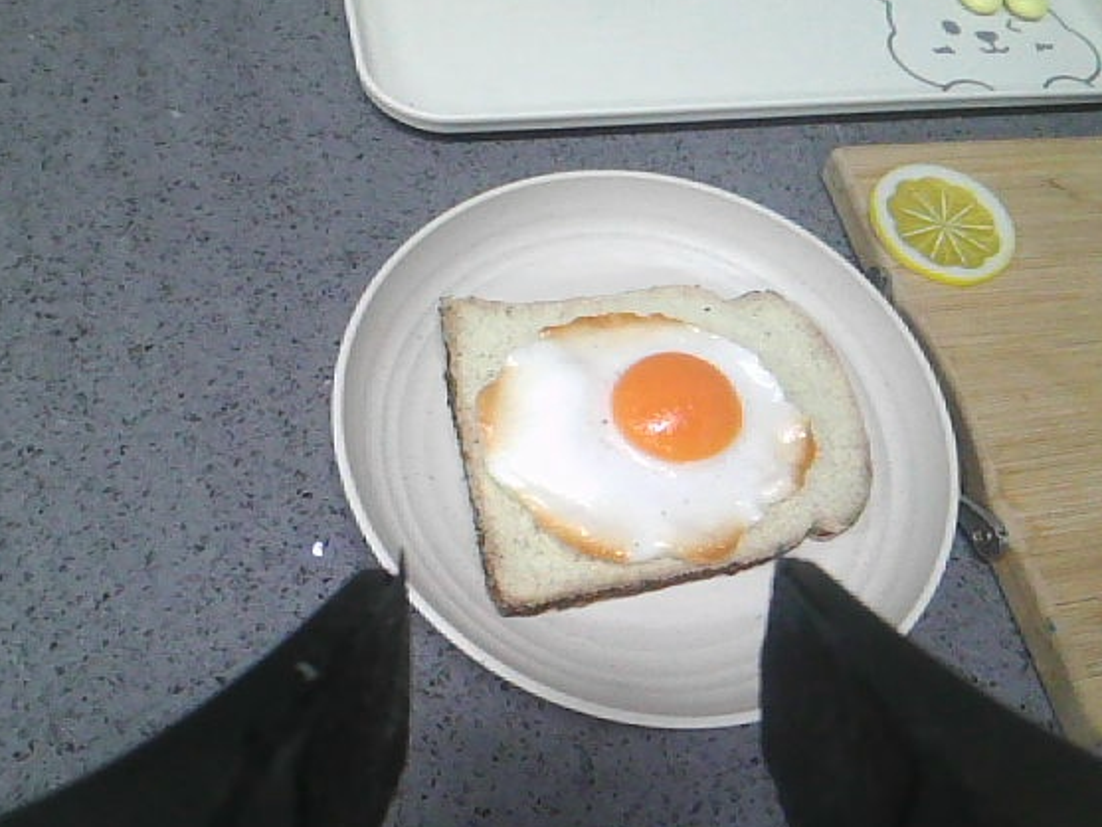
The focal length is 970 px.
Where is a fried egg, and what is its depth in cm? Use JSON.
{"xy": [642, 432], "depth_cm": 29.8}
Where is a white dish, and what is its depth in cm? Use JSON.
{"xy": [459, 48], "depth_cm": 41.0}
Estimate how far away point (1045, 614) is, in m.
0.305
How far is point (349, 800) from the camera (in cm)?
9.2
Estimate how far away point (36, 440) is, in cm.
29.2
